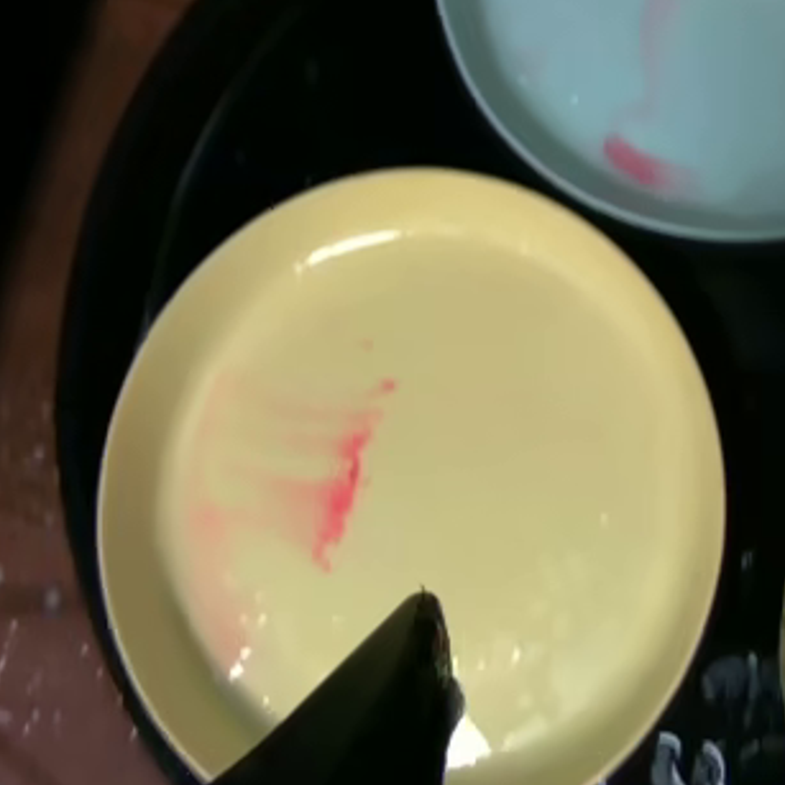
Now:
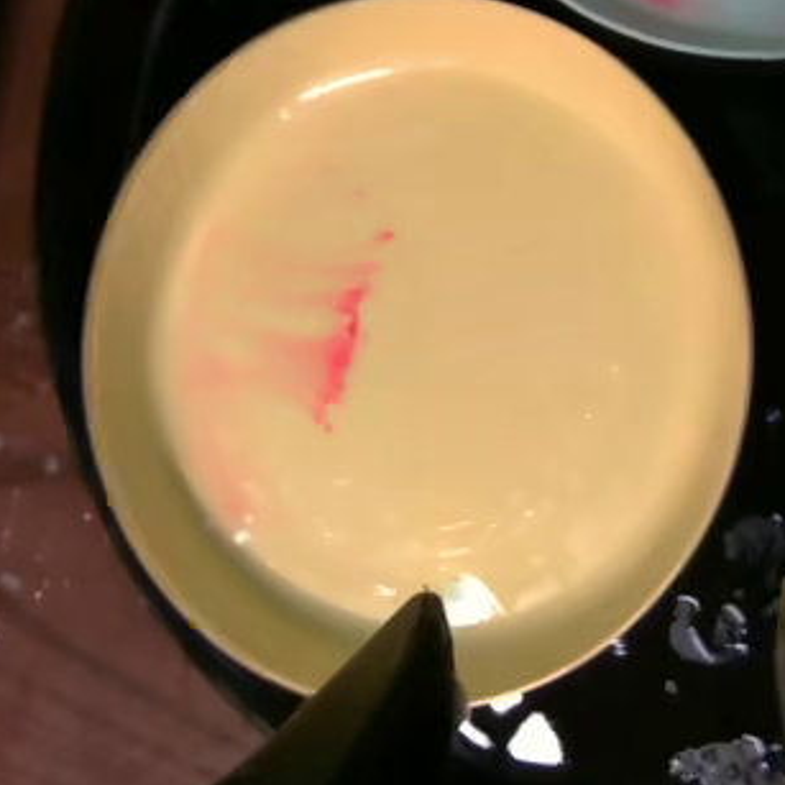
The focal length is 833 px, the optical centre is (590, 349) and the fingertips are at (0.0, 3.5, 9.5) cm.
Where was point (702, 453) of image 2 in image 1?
[682, 596]
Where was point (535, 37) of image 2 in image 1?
[529, 210]
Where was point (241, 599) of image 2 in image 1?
[233, 736]
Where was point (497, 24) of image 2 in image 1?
[494, 197]
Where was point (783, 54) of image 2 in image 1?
[759, 234]
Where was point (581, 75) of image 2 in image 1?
[569, 245]
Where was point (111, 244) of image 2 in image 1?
[131, 388]
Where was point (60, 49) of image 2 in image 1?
[94, 205]
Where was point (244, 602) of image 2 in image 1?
[235, 739]
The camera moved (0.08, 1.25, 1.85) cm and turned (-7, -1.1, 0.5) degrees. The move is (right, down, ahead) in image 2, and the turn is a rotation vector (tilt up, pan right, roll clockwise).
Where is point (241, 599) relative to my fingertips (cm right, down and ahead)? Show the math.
Match in image 1: (233, 736)
Lens distortion: small
Corrected for the turn = (233, 736) rotated by (7, 1.1, -0.5) degrees = (271, 619)
Shift in x = 271 - 241 = 30 px
Pixels from centre = 271 - 590 = -319 px
Depth = (focal length · move right - pixels from centre · move ahead) / shift = (833 · 0.08 - (-319) · 1.85) / 30 = (66.64 - (-590.15)) / 30 = 656.79 / 30 = 21.9 cm
Right of the camera = (x - centre x) · depth / focal length = (241 - 590) · 21.9 / 833 = -9.2 cm
Down from the camera = (y - centre y) · depth / focal length = (599 - 349) · 21.9 / 833 = 6.6 cm
Offset = (right, down, depth) - fingertips = (-9.2, 6.6, 21.9) - (0.0, 3.5, 9.5) = (-9.2, 3.1, 12.4) cm
Is that point where the fingertips would close? no
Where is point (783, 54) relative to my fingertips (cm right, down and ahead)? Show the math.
Match in image 1: (759, 234)
Lens distortion: small
Corrected for the turn = (759, 234) rotated by (7, 1.1, -0.5) degrees = (779, 126)
Shift in y = 126 - 54 = 72 px
Pixels from centre = 126 - 349 = -223 px
Depth = (focal length · move down - pixels from centre · move ahead) / shift = (833 · 1.25 - (-223) · 1.85) / 72 = (1041.25 - (-412.55)) / 72 = 1453.8 / 72 = 20.2 cm
Right of the camera = (x - centre x) · depth / focal length = (783 - 590) · 20.2 / 833 = 4.7 cm
Down from the camera = (y - centre y) · depth / focal length = (54 - 349) · 20.2 / 833 = -7.2 cm
Offset = (right, down, depth) - fingertips = (4.7, -7.2, 20.2) - (0.0, 3.5, 9.5) = (4.7, -10.7, 10.7) cm
Is that point where the fingertips would close? no
